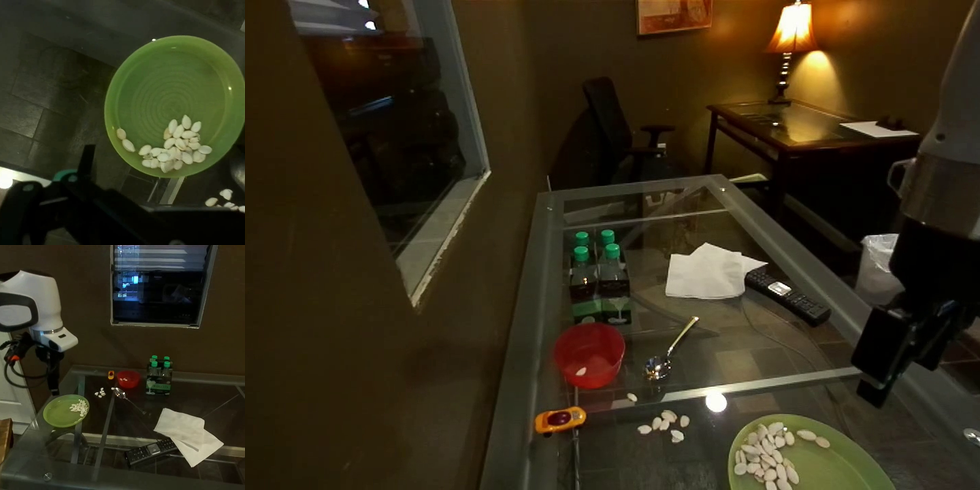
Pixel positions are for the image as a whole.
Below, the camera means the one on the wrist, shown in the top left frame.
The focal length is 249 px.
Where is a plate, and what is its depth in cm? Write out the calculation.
Position in the image: (167, 85)
Edges: (134, 168), (216, 45)
Apparent size = √((216 - 134)² + (168 - 45)²) = 148 px
Real size ≈ 18.9 cm
Distance from the camera = focal length × real size / apparent size = 249 × 18.9 / 148 = 31.8 cm
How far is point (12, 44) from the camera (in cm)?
30.8
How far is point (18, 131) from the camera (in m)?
0.344
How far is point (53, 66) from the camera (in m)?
0.320
